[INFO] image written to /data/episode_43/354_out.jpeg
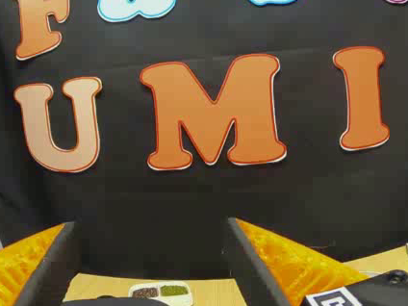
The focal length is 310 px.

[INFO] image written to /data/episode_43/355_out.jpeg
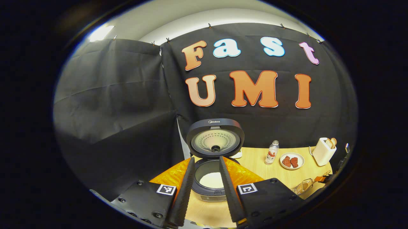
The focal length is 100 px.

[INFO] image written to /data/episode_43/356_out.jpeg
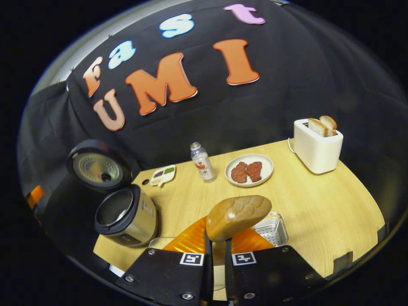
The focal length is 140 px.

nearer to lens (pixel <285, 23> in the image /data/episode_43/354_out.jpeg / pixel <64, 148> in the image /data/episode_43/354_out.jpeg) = pixel <285, 23> in the image /data/episode_43/354_out.jpeg
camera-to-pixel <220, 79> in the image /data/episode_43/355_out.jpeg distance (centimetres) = 76.7
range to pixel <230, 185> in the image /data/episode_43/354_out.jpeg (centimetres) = 77.3
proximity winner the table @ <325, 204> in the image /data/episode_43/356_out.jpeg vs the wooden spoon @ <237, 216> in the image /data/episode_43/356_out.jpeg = wooden spoon
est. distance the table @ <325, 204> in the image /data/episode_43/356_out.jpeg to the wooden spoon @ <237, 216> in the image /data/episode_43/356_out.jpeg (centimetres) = 39.7
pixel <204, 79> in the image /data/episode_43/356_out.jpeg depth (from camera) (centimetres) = 57.4
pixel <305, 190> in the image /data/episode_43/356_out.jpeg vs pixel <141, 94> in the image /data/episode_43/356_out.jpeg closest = pixel <305, 190> in the image /data/episode_43/356_out.jpeg
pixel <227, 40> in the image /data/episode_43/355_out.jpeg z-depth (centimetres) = 61.3
